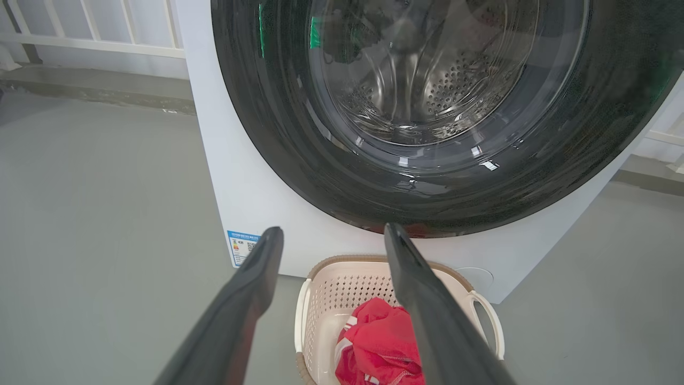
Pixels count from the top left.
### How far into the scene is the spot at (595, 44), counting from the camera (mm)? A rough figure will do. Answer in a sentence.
That's 232 millimeters.

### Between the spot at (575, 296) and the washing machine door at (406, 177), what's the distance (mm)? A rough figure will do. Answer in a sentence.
I get 541 millimeters.

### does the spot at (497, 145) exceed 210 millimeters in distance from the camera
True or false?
True.

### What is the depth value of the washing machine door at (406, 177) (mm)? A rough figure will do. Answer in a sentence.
I'd estimate 348 millimeters.

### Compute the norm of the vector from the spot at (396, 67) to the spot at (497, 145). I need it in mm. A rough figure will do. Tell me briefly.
approx 162 millimeters

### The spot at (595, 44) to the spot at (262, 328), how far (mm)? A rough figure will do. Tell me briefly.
roughly 574 millimeters

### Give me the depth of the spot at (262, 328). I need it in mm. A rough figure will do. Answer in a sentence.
It's about 444 millimeters away.

